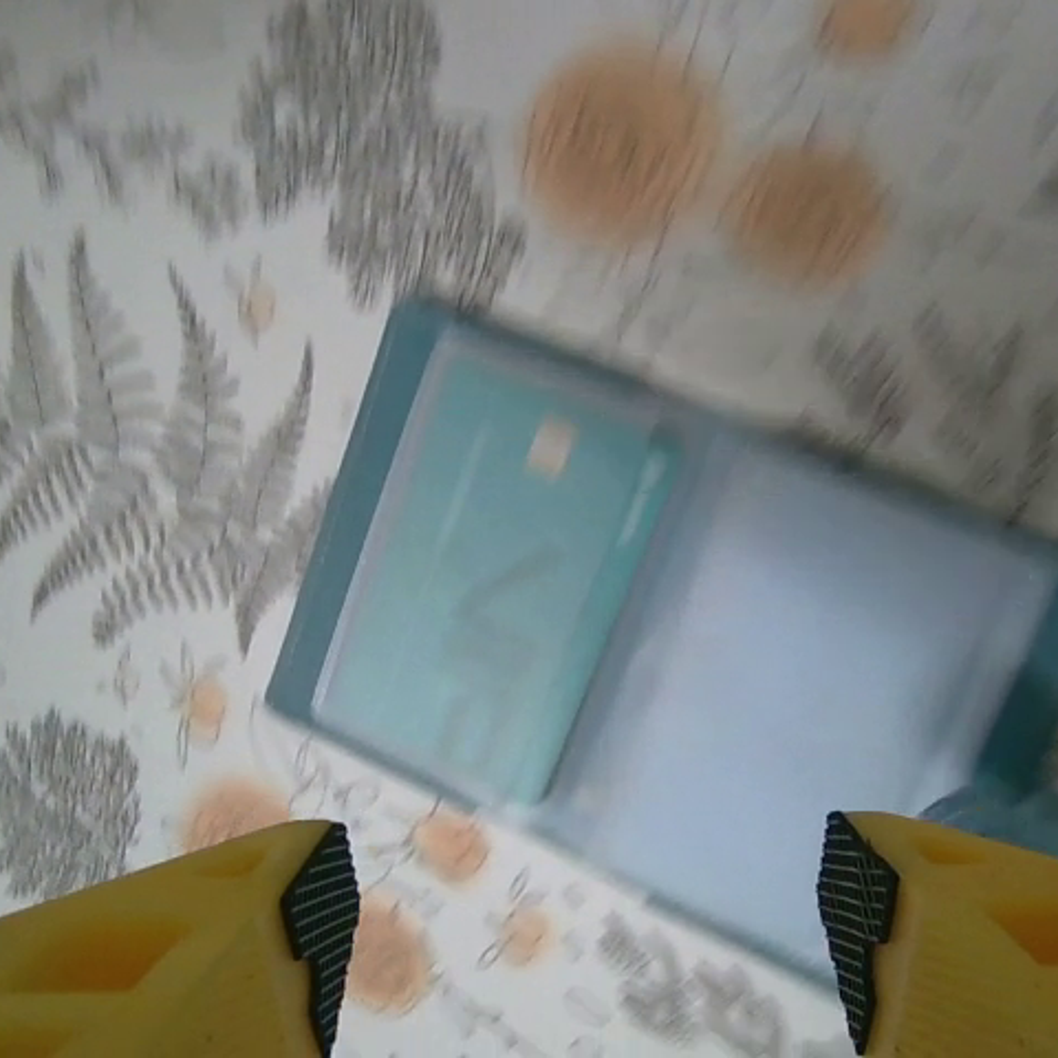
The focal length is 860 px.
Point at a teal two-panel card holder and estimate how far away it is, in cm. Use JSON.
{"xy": [651, 633], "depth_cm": 17.9}
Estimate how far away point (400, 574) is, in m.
0.191
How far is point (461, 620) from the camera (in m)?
0.189
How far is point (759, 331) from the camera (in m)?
0.176
